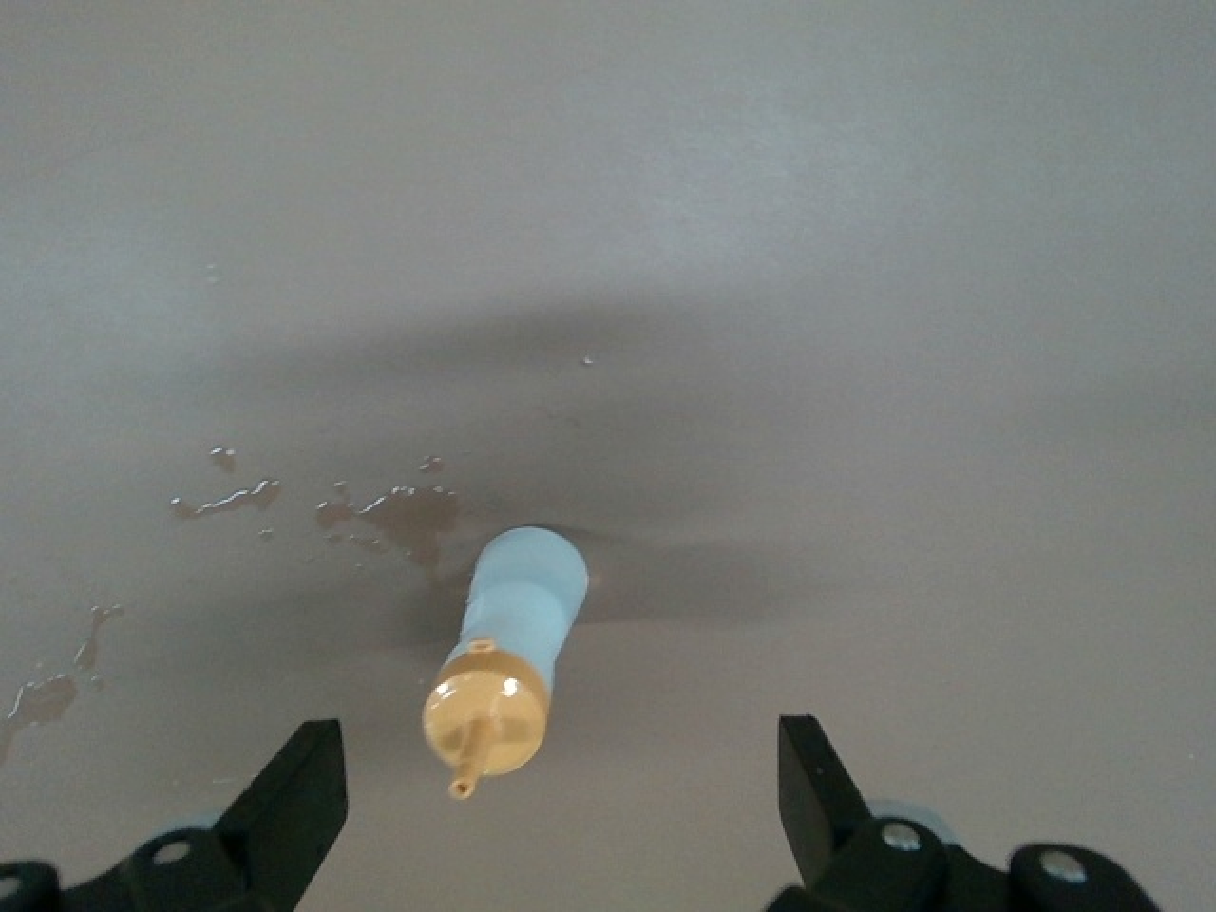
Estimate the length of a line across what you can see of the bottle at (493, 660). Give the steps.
True span ≈ 4.8 cm
Edge pixels: (454, 648), (551, 680)
Span in the image = sqrt((551 - 454)^2 + (680 - 648)^2) = 102 px
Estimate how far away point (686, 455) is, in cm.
44.9
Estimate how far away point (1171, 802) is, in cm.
50.2
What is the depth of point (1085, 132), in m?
0.396
